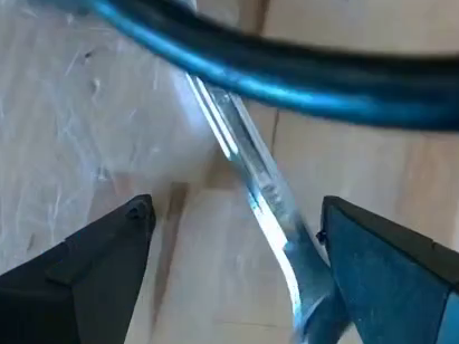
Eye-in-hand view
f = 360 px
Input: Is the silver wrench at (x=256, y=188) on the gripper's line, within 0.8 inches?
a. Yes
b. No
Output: a. Yes
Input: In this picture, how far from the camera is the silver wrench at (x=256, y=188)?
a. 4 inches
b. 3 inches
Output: a. 4 inches
